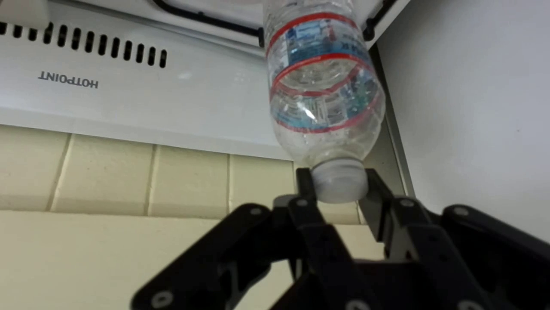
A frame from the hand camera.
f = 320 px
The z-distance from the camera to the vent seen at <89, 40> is 30.0cm.
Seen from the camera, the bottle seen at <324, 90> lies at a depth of 16.6cm.
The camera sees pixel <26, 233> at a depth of 26.6cm.
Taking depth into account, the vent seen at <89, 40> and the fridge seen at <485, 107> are 37.6cm apart.
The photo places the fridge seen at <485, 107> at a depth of 29.0cm.
